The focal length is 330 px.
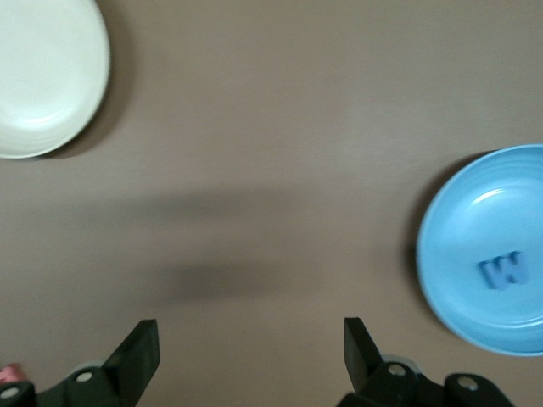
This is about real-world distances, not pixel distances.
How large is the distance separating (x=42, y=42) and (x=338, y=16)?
301mm

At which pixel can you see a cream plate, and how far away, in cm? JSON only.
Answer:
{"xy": [42, 76], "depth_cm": 33.7}

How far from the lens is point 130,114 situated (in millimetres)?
339

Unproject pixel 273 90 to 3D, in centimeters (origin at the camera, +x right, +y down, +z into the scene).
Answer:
(0.0, -11.5, 32.7)

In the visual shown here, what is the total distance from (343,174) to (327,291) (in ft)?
0.40

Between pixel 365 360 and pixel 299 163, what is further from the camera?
pixel 299 163

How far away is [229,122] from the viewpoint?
0.33 m

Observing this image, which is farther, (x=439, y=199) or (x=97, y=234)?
(x=97, y=234)

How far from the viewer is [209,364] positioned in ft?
1.17

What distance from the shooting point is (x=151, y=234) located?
34.9 cm

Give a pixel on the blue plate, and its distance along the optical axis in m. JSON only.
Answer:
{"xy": [474, 220], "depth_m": 0.317}

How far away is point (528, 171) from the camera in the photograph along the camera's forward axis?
0.31 m

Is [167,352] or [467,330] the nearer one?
[467,330]

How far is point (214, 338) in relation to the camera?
13.94 inches

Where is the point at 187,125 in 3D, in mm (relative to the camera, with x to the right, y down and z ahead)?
(-88, -81, 336)

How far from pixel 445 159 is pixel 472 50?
0.11 m

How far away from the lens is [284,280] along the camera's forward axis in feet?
1.12

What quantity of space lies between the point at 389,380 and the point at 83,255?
35.3 centimetres

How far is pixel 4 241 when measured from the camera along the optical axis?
0.36m
